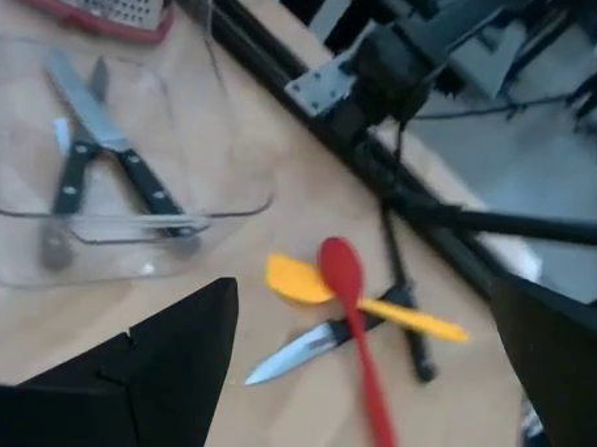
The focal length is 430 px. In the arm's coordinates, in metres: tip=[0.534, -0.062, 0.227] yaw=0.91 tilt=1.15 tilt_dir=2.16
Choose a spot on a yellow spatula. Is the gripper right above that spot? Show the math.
Yellow spatula: pixel (297, 279)
Spot straight below the gripper: (125, 445)
Offset right in the image ≈ 0.104 m
Offset up in the image ≈ 0.143 m
Image right, in the arm's axes = (cos(yaw), sin(yaw)) = (cos(0.91), sin(0.91)) = (0.614, 0.790)
Image up, in the arm's axes = (-sin(yaw), cos(yaw)) = (-0.790, 0.614)
Move = offset right × image right + offset up × image up = 0.104 × (0.614, 0.790) + 0.143 × (-0.790, 0.614) = (-0.049, 0.170) m
New position = tip + move = (0.534, -0.062) + (-0.049, 0.170) = (0.485, 0.108) m
Distance to move = √((-0.049)² + 0.170²) = 0.177 m
Lined up (within 0.02 m)? 0.177 ≥ 0.02, so no
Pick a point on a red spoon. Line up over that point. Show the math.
Red spoon: pixel (353, 319)
Spot straight below the gripper: (125, 445)
Offset right in the image ≈ 0.155 m
Offset up in the image ≈ 0.114 m
Image right, in the arm's axes = (cos(yaw), sin(yaw)) = (cos(0.91), sin(0.91)) = (0.614, 0.790)
Image up, in the arm's axes = (-sin(yaw), cos(yaw)) = (-0.790, 0.614)
Move = offset right × image right + offset up × image up = 0.155 × (0.614, 0.790) + 0.114 × (-0.790, 0.614) = (0.005, 0.192) m
New position = tip + move = (0.534, -0.062) + (0.005, 0.192) = (0.539, 0.130) m
Distance to move = √(0.005² + 0.192²) = 0.192 m
Lined up before the move (within 0.02 m)? 0.192 ≥ 0.02, so no
